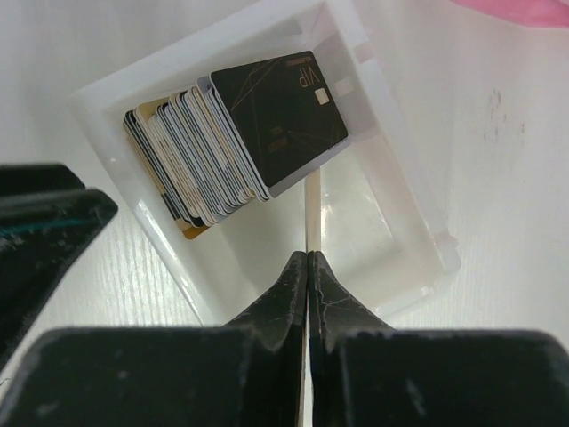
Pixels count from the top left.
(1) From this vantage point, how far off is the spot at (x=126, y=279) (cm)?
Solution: 25.2
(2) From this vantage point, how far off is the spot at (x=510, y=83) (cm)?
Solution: 23.6
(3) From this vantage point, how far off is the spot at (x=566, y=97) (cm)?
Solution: 24.0
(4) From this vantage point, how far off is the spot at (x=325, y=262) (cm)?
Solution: 12.8
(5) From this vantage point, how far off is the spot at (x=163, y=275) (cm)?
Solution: 25.2
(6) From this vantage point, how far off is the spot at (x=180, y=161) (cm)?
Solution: 16.5
